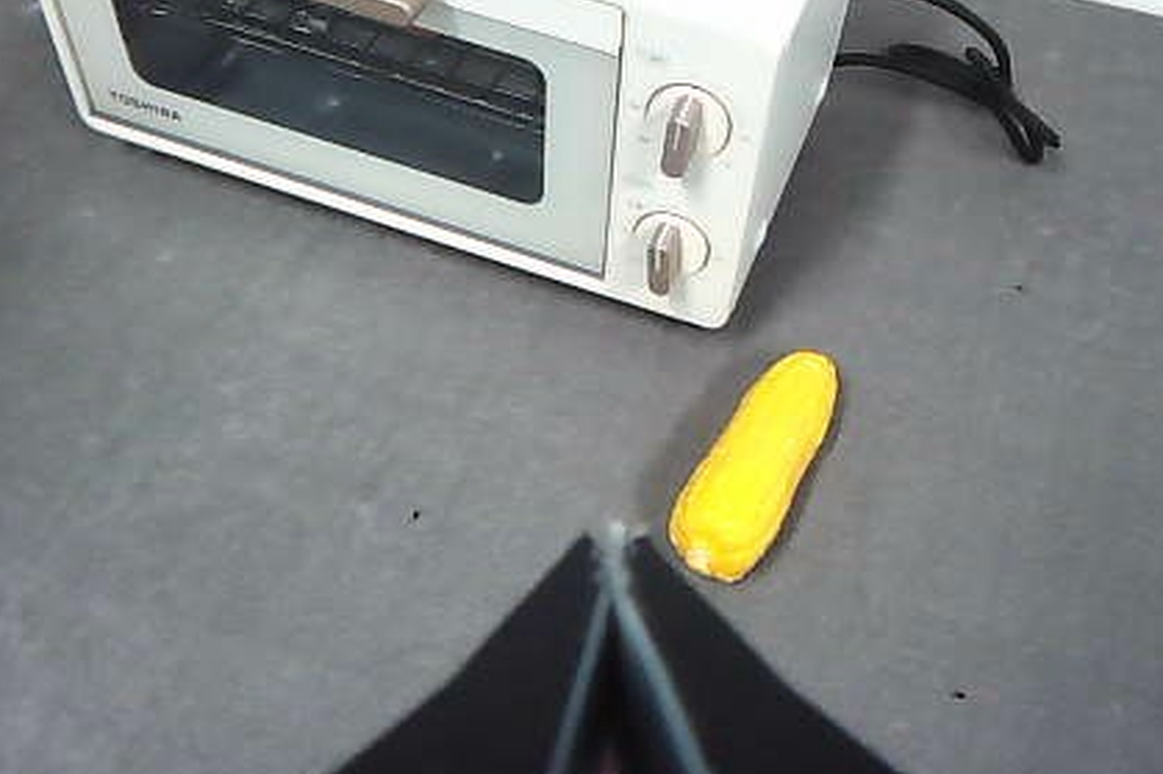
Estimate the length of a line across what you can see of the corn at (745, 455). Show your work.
Real size ~ 4.0 cm
Edge pixels: (716, 441), (798, 482)
Apparent size = sqrt((798 - 716)**2 + (482 - 441)**2) = 92 px
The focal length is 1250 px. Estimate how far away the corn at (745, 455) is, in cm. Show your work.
Distance from the camera = focal length * real size / apparent size = 1250 * 4.0 / 92 = 54.3 cm
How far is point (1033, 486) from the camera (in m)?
0.602
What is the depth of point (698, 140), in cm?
52.6
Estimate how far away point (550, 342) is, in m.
0.634
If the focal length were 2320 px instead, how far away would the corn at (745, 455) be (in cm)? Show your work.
Distance from the camera = focal length * real size / apparent size = 2320 * 4.0 / 92 = 100.9 cm
